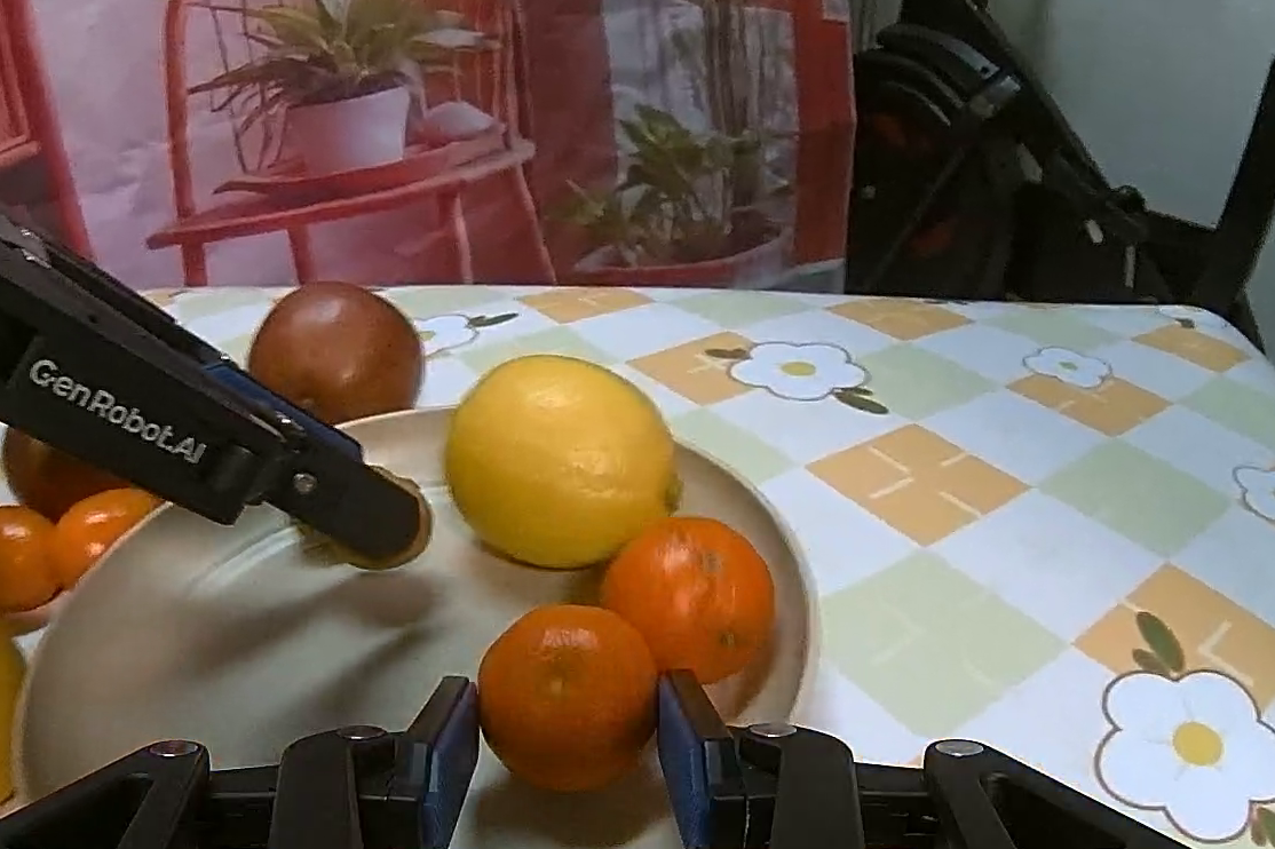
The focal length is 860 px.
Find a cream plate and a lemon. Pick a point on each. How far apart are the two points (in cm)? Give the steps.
Cream plate: at (240, 641), depth ≈ 22.4 cm
Lemon: at (559, 450), depth ≈ 20.9 cm
Difference in the image plane ≈ 10.3 cm
Depth difference = 22.4 - 20.9 = 1.5 cm
Total distance = √(difference in the image plane² + depth difference²) = √(10.3² + 1.5²) = 10.4 cm
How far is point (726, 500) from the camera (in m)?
0.223
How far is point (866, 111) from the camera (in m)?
1.169
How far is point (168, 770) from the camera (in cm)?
8.6
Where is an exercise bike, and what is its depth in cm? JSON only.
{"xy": [979, 191], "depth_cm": 105.3}
